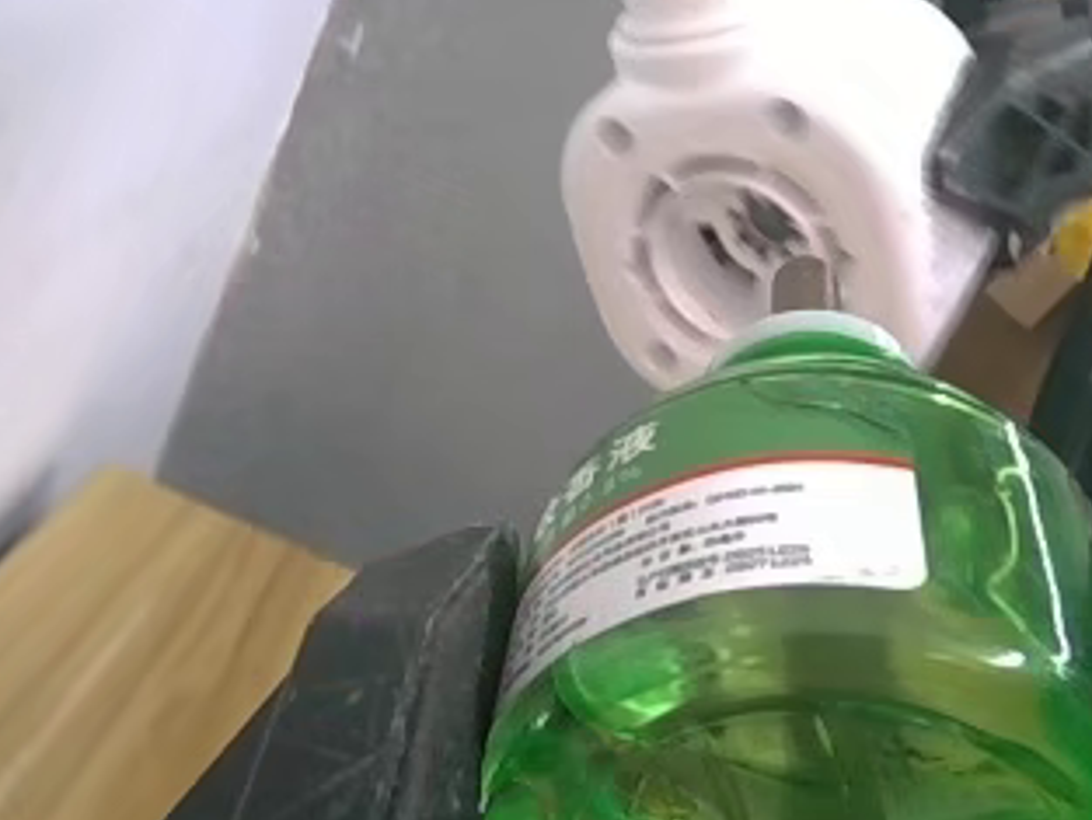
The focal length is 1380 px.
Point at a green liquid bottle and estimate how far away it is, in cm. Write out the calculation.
Pixel: (825, 800)
Edges: (487, 789), (1087, 617)
Size in pixels = sqrt((1087 - 487)**2 + (789 - 617)**2) = 624 px
Actual size ~ 3.8 cm
Distance from the camera = focal length * actual size / size in pixels = 1380 * 3.8 / 624 = 8.4 cm
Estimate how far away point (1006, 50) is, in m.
0.227
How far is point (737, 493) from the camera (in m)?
0.085
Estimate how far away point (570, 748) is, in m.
0.082
